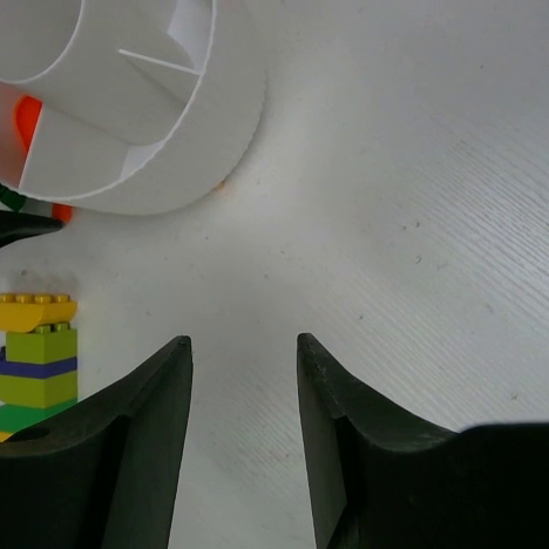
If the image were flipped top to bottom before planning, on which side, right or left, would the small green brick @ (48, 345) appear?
Left.

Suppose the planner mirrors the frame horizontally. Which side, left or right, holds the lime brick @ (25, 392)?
Right.

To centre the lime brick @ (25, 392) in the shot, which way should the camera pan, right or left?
Left.

